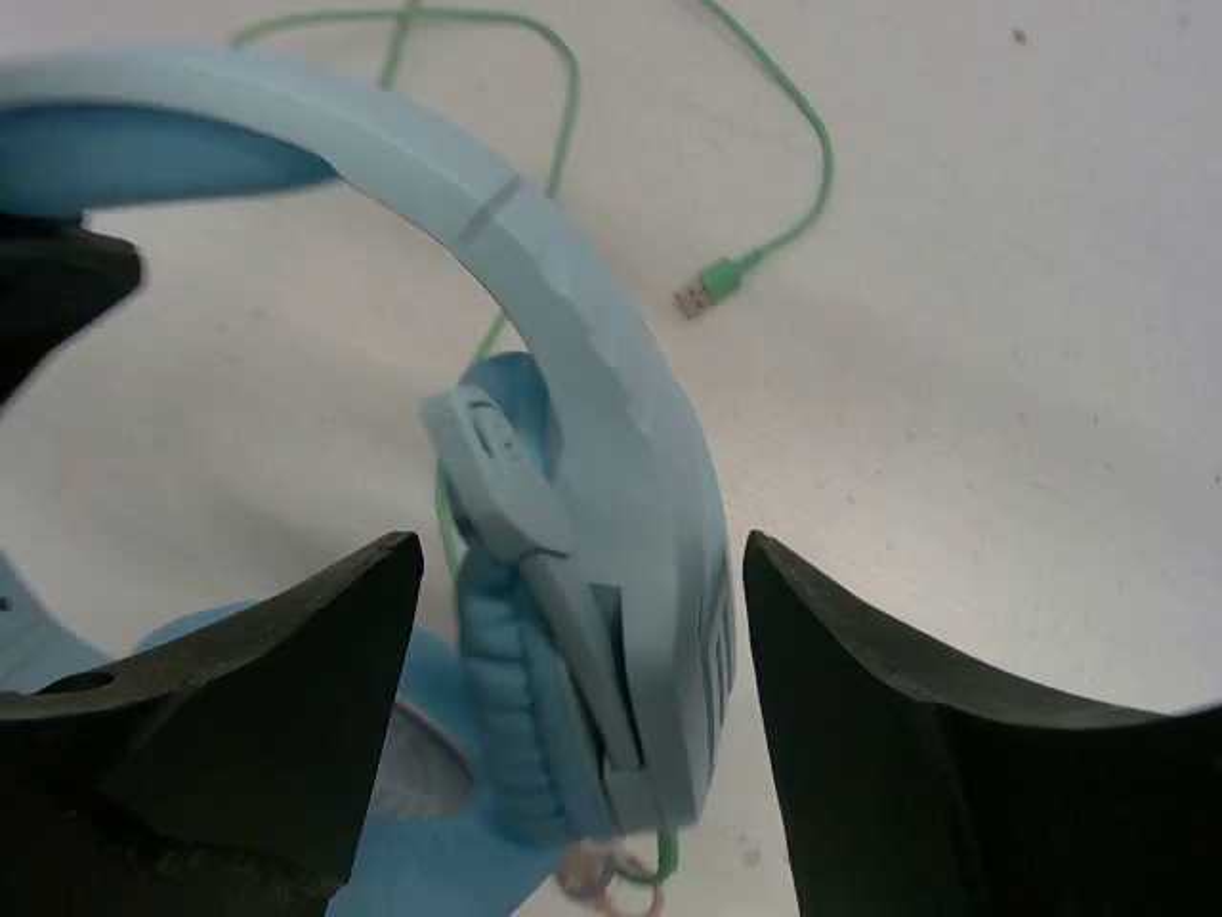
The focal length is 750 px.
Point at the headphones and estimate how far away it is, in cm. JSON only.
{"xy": [592, 597], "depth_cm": 12.8}
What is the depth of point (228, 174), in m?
0.11
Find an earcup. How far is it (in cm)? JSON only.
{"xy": [541, 763], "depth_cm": 14.1}
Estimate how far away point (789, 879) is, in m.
0.29
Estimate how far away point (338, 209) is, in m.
0.35
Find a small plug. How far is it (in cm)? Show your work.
Pixel: (718, 277)
Opposite edges: (678, 308), (741, 265)
Apparent size = sqrt((741 - 678)^2 + (308 - 265)^2) = 76 px
Real size ≈ 3.4 cm
Depth = focal length * real size / apparent size = 750 * 3.4 / 76 = 33.6 cm
